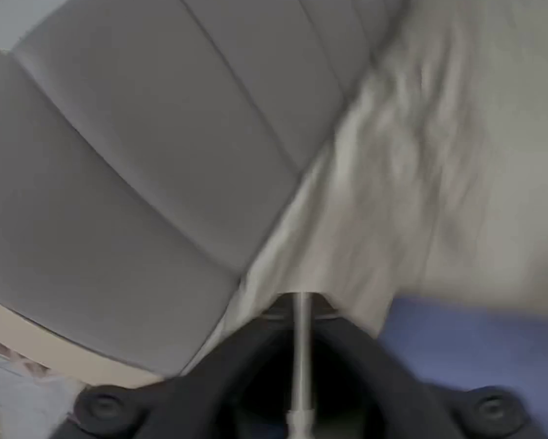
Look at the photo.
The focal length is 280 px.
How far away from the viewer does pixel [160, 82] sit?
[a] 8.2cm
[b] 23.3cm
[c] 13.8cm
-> [b] 23.3cm
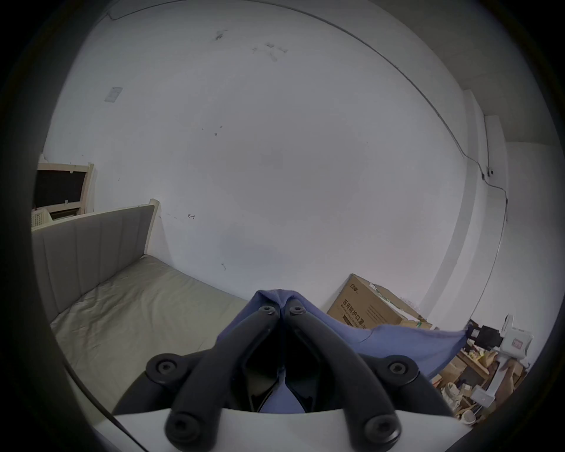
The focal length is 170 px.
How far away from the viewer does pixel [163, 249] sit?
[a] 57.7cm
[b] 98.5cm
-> [b] 98.5cm
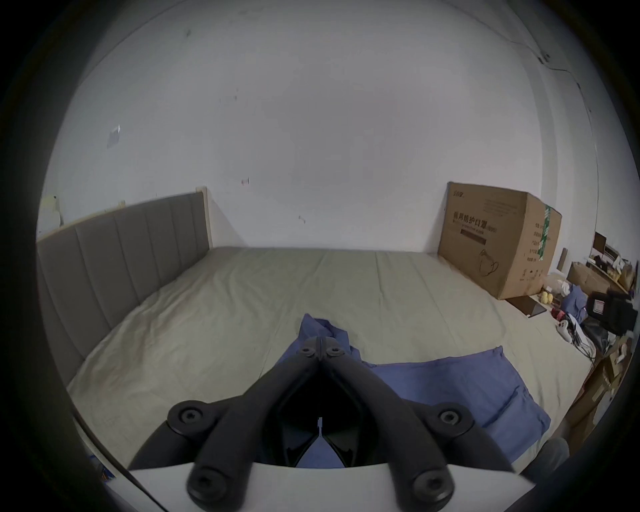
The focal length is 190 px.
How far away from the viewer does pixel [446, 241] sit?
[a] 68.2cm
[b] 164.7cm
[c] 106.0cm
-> [c] 106.0cm
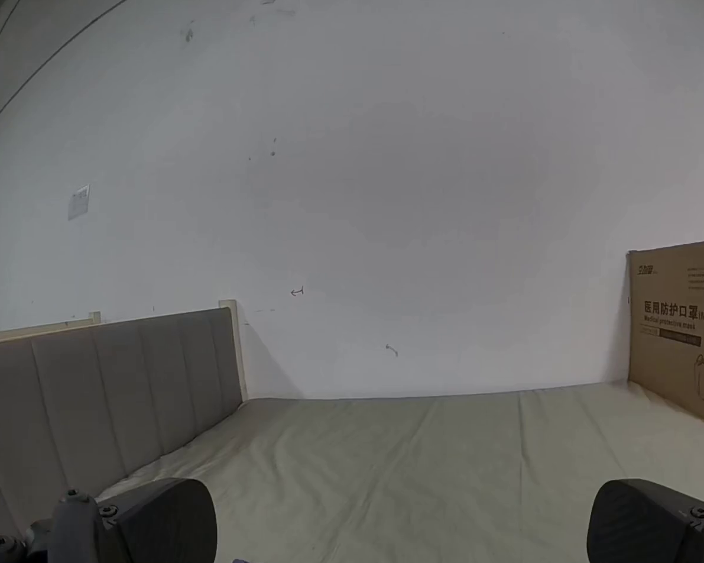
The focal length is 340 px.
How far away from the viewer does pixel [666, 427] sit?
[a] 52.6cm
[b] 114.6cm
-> [a] 52.6cm
